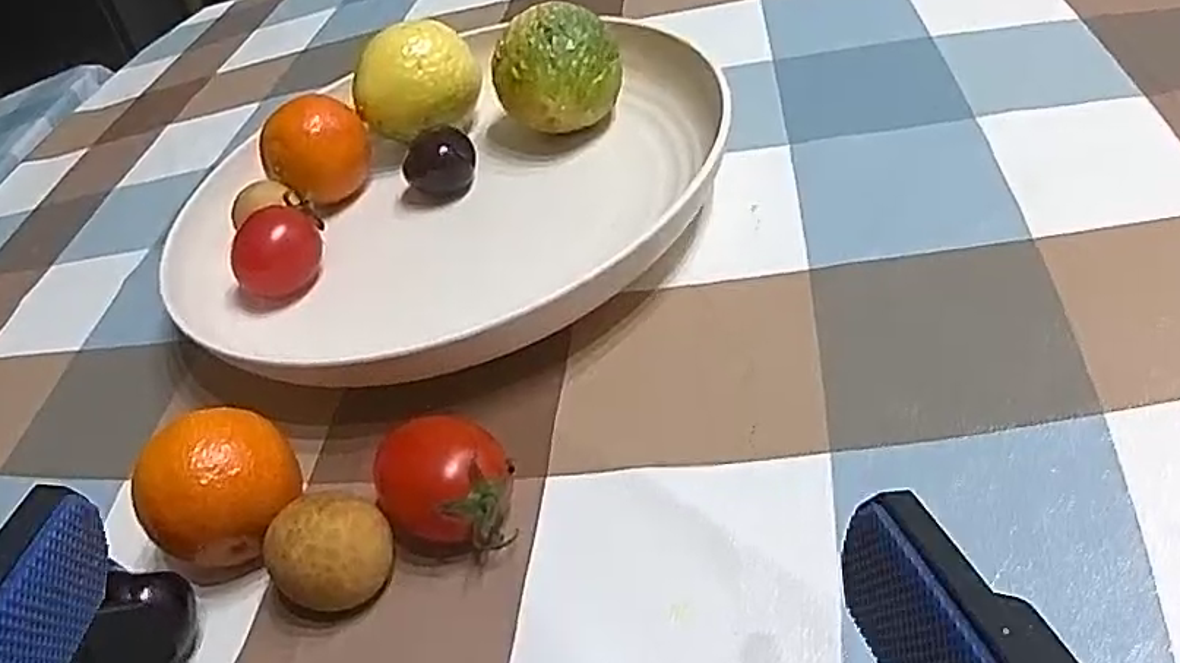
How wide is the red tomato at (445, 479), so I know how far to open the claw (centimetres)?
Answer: About 3.0 centimetres across.
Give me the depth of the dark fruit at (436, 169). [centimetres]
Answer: 30.7 centimetres from the camera.
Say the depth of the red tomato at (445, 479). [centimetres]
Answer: Depth: 18.5 centimetres.
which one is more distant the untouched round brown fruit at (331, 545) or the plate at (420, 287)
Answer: Looks like the plate.
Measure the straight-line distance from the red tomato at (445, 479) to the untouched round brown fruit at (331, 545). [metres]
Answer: Around 0.028 metres.
